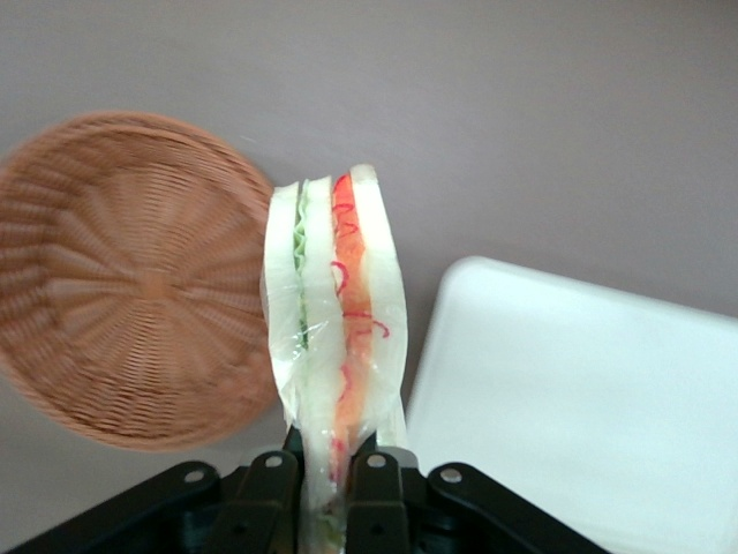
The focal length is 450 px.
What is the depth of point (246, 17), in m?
0.395
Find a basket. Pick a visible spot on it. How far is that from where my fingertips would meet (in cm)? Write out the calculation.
Where the fingertips would meet: pixel (339, 426), depth ≈ 16.3 cm
Basket: pixel (121, 278), depth ≈ 41.9 cm
Forward = object depth − fingertip depth = 41.9 − 16.3 = 25.6 cm
Right of the fingertips ≈ -22.4 cm
Down from the fingertips ≈ -5.7 cm
Straight-line distance = √(forward² + right² + down²) = √(25.6² + (-22.4)² + (-5.7)²) = 34.5 cm
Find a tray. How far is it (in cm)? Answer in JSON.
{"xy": [575, 405], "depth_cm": 44.8}
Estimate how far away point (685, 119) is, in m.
0.407
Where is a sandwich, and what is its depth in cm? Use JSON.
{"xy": [337, 322], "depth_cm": 13.8}
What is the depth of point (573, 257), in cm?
42.7
